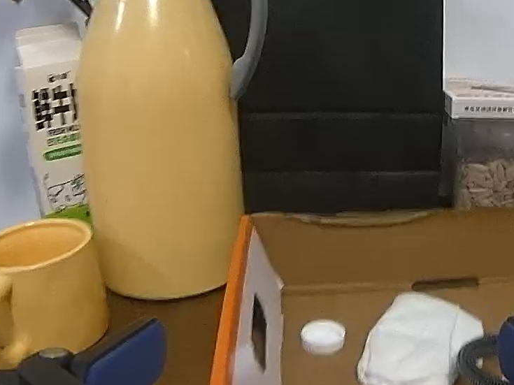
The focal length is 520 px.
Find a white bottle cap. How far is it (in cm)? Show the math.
Pixel: (322, 336)
Edges: (301, 337), (344, 337)
Apparent span = 344 - 301 = 43 px
Actual span ≈ 3.0 cm
Depth = focal length · actual span / apparent span = 520 · 3.0 / 43 = 36.3 cm
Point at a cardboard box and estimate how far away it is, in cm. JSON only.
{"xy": [307, 263], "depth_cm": 42.2}
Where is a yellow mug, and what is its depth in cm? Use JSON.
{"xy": [43, 295], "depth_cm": 31.1}
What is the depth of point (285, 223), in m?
0.408
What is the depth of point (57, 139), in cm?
46.7
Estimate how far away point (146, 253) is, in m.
0.401
